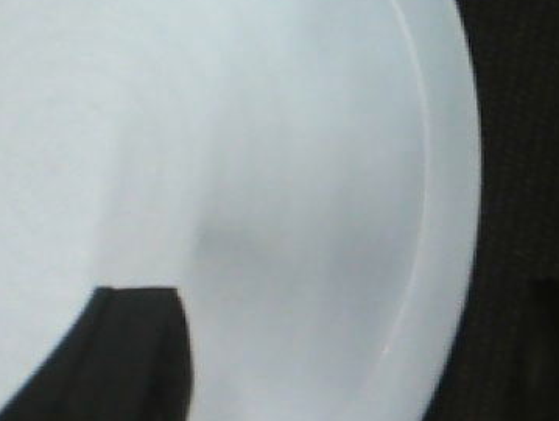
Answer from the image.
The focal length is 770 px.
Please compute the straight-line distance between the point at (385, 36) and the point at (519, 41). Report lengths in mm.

26

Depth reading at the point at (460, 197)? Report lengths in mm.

137

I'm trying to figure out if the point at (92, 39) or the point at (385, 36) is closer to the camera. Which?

point at (385, 36)

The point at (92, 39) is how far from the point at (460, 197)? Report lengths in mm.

87

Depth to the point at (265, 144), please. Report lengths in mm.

155

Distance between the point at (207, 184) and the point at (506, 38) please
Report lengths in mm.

67

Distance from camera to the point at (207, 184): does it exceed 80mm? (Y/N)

Y

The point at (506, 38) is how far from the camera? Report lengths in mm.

145

